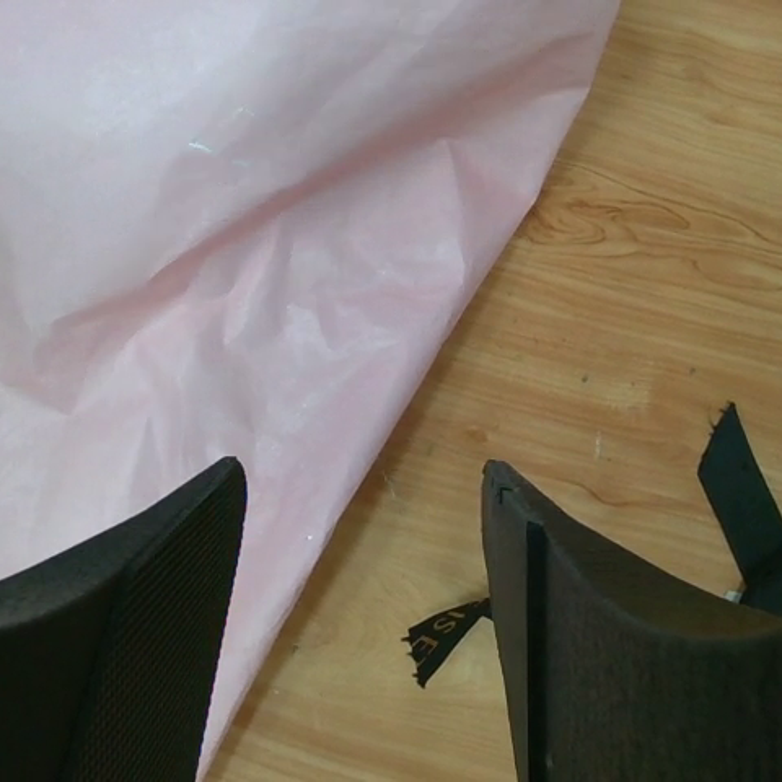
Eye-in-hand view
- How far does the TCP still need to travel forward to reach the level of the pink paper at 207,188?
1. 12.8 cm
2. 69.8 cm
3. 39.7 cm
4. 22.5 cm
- 1
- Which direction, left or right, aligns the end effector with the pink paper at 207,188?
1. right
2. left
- 2
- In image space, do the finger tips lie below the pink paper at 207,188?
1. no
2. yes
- 2
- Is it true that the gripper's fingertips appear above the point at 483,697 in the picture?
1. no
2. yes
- 2
